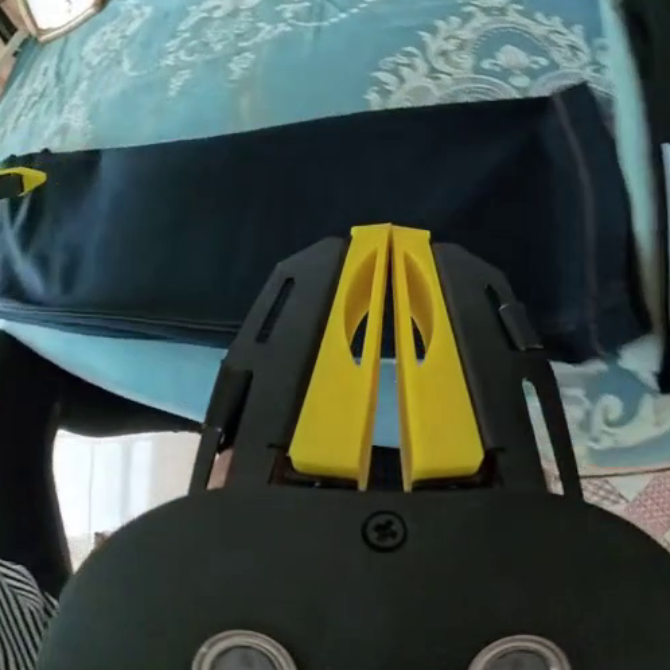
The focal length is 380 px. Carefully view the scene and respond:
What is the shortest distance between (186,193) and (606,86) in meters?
0.454

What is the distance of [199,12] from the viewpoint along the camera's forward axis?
19.39 inches

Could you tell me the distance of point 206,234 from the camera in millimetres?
357

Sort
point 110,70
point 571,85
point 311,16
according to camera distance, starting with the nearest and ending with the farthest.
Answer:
1. point 571,85
2. point 311,16
3. point 110,70

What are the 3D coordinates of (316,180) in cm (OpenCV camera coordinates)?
(-1.9, -13.8, 32.5)

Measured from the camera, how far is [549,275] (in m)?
0.239

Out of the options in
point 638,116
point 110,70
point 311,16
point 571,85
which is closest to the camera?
point 638,116

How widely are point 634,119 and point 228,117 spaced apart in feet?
1.394

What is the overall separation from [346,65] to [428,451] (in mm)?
428

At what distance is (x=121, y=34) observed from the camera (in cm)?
58.8

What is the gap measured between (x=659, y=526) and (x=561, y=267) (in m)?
0.911

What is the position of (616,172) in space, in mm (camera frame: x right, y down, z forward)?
(212, -112, 213)

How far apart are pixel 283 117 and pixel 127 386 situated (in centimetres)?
35.6

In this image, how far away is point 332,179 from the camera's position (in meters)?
0.320

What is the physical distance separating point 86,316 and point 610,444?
0.524 meters

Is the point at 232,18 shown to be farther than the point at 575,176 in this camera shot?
Yes

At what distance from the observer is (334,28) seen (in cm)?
37.2

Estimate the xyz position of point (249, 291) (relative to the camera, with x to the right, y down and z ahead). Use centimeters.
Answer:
(-7.5, -3.6, 32.8)

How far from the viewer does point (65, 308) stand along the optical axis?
1.377 ft

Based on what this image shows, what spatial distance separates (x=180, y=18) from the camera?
51.2cm

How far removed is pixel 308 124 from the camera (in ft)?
1.122

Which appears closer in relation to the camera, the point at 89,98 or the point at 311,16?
the point at 311,16
